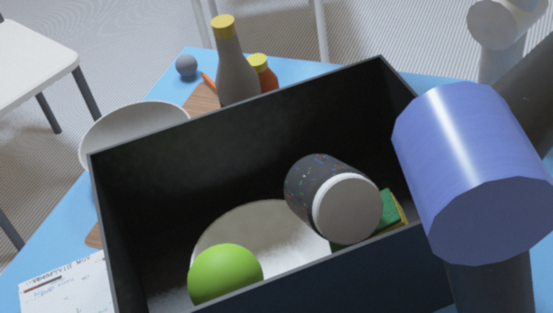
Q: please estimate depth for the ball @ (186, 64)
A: About 106.2 cm.
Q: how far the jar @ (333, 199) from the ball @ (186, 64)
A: I get 53.9 cm.
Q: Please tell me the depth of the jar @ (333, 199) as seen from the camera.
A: Approximately 61.0 cm.
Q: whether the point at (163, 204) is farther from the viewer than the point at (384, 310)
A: Yes
